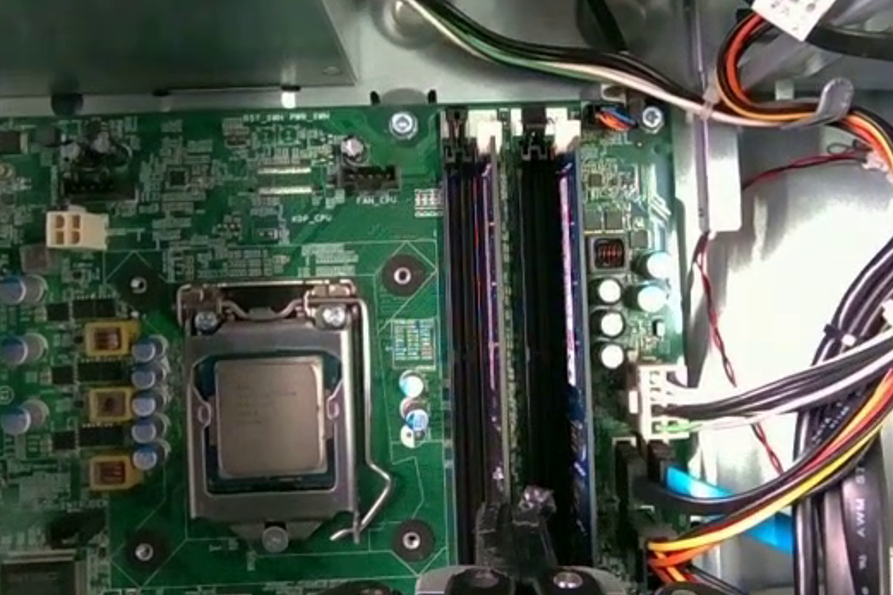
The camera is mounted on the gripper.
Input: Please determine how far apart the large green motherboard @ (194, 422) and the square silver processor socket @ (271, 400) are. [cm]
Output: Approximately 2.2 centimeters
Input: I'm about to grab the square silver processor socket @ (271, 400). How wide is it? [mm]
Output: Approximately 29 millimeters
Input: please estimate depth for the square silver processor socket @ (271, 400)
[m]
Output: Approximately 0.187 meters
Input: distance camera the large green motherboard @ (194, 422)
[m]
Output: Approximately 0.186 meters
